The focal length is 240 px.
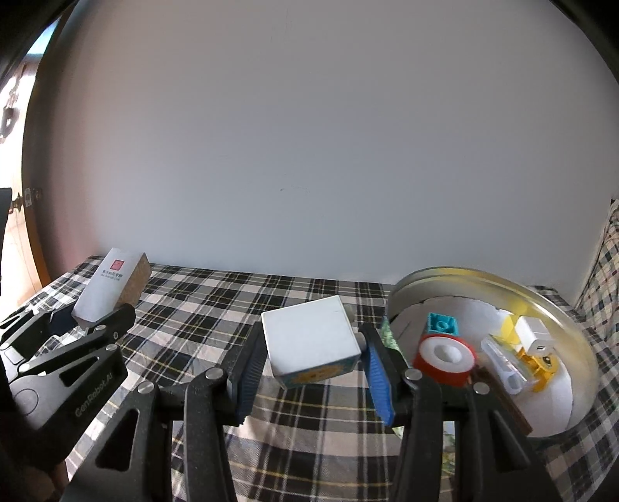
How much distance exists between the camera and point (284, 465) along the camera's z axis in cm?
11.1

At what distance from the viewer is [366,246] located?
1.160 ft

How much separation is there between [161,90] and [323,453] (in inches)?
21.33

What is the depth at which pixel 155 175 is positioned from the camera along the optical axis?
351mm

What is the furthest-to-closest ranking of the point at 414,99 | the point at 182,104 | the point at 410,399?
the point at 182,104 > the point at 414,99 > the point at 410,399

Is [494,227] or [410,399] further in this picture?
[494,227]

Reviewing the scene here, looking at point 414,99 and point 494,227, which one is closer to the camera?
point 414,99

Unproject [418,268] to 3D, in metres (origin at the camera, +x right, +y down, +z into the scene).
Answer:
(0.175, 0.027, 0.356)

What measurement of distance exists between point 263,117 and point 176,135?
0.514 feet

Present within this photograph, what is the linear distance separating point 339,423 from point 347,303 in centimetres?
18.0

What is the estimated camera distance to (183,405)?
58mm

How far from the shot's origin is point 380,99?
0.906ft

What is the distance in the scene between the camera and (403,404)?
0.060m

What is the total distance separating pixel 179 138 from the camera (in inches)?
12.82

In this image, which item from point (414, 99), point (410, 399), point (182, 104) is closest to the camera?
point (410, 399)

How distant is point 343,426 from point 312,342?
0.112m

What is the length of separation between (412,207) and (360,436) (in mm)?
300

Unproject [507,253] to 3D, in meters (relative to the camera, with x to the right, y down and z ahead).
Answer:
(0.361, -0.003, 0.326)

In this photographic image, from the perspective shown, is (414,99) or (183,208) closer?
(414,99)

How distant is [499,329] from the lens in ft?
0.751

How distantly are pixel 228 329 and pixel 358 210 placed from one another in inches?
9.32

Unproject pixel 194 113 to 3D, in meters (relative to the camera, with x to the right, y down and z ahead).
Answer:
(-0.186, -0.227, 0.309)

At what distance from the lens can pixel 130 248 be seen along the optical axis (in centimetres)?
40.6
